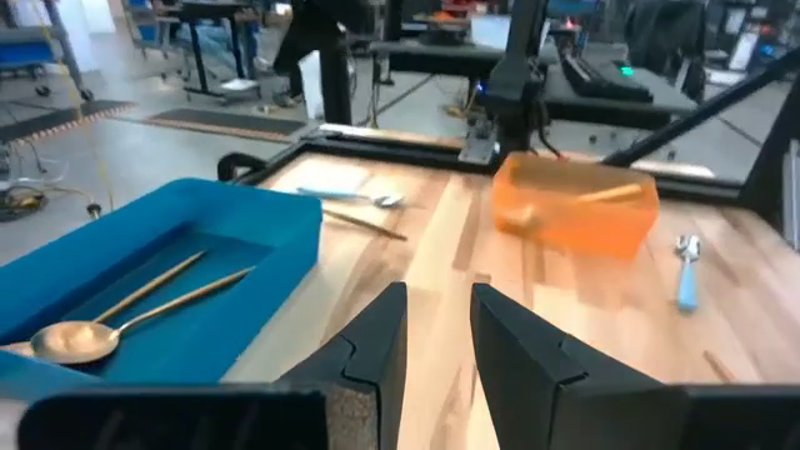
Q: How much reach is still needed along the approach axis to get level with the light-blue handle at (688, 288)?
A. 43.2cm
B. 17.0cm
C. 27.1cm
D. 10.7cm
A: C
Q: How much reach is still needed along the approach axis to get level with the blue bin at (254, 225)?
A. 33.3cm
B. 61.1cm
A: A
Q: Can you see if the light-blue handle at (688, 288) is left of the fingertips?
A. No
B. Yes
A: A
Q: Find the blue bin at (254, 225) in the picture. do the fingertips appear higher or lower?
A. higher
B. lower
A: B
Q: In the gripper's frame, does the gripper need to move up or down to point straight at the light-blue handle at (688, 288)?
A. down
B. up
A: A
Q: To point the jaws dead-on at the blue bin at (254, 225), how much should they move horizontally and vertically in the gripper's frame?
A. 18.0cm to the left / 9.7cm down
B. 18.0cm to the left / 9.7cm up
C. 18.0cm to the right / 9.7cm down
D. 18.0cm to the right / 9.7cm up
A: A
